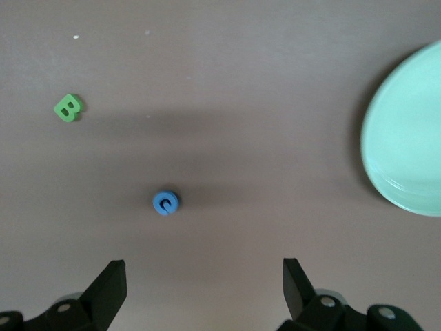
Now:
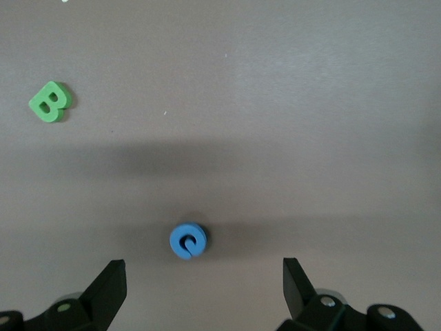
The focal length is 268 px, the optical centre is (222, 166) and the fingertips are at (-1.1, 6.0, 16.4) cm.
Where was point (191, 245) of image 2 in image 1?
[167, 206]
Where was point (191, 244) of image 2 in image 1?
[167, 205]
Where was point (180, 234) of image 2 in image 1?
[160, 198]
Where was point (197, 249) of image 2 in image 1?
[172, 208]
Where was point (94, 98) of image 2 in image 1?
[99, 105]
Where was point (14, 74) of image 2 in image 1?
[42, 89]
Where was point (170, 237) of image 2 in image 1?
[153, 200]
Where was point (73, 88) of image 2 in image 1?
[84, 98]
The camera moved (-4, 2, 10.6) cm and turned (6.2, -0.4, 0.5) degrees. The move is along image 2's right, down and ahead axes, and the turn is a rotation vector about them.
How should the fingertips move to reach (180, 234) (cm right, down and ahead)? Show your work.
In image 1: (160, 198)
Lens distortion: small
With the camera's turn undone = (160, 198) rotated by (-6.2, 0.4, -0.5) degrees = (161, 228)
Shift in x = 161 - 180 = -19 px
Pixels from centre = 161 - 222 = -61 px
Depth = (focal length * move right - pixels from centre * move ahead) / shift = (268 * (-4) - (-61) * 10.6) / (-19) = (-1072 - (-646.6)) / (-19) = -425.4 / (-19) = 22.4 cm
Right of the camera = (x - centre x) * depth / focal length = (180 - 222) * 22.4 / 268 = -3.5 cm
Down from the camera = (y - centre y) * depth / focal length = (234 - 166) * 22.4 / 268 = 5.7 cm
From the fingertips = (right, down, depth) - fingertips = (-3.5, 5.7, 22.4) - (-1.1, 6.0, 16.4) = (-2.4, -0.3, 6.0) cm
Between the fingers? no
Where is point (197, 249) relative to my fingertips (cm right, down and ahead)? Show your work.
In image 1: (172, 208)
Lens distortion: small
With the camera's turn undone = (172, 208) rotated by (-6.2, 0.4, -0.5) degrees = (173, 239)
Shift in x = 173 - 197 = -24 px
Pixels from centre = 173 - 222 = -49 px
Depth = (focal length * move right - pixels from centre * move ahead) / shift = (268 * (-4) - (-49) * 10.6) / (-24) = (-1072 - (-519.4)) / (-24) = -552.6 / (-24) = 23.0 cm
Right of the camera = (x - centre x) * depth / focal length = (197 - 222) * 23.0 / 268 = -2.1 cm
Down from the camera = (y - centre y) * depth / focal length = (249 - 166) * 23.0 / 268 = 7.1 cm
From the fingertips = (right, down, depth) - fingertips = (-2.1, 7.1, 23.0) - (-1.1, 6.0, 16.4) = (-1.0, 1.1, 6.6) cm
Between the fingers? no
